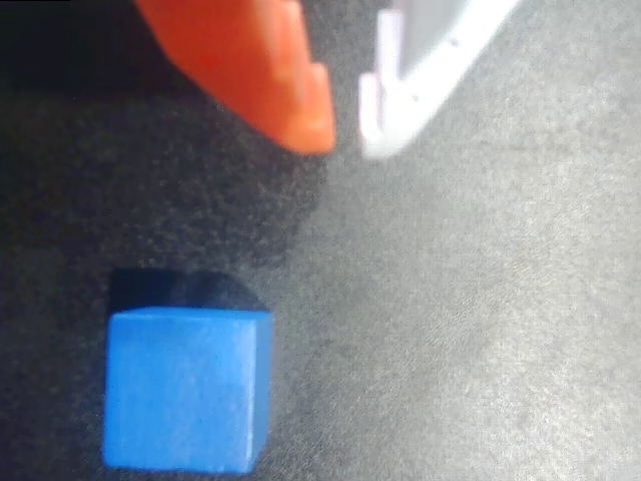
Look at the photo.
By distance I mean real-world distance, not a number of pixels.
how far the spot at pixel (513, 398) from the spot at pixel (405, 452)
Roughly 3.6 centimeters.
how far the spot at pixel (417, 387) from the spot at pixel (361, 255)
Roughly 4.2 centimeters.
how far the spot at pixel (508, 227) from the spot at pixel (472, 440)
Roughly 6.4 centimeters.
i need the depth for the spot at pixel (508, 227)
Roughly 19.8 centimeters.
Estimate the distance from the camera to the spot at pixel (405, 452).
Roughly 19.1 centimeters.
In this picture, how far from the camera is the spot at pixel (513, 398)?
Roughly 19.3 centimeters.
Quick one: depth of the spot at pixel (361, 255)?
Roughly 19.6 centimeters.
